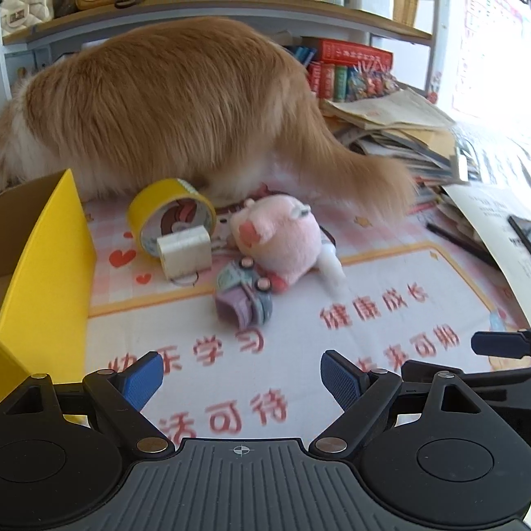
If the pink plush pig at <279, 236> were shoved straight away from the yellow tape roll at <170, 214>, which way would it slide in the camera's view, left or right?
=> right
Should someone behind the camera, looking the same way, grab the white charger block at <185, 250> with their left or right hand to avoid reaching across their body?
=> left
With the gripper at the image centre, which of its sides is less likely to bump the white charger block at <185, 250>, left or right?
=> right
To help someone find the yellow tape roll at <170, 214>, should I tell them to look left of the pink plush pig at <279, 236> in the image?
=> yes
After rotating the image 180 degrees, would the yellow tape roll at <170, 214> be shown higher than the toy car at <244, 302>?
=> no
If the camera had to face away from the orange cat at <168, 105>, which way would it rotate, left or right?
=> right
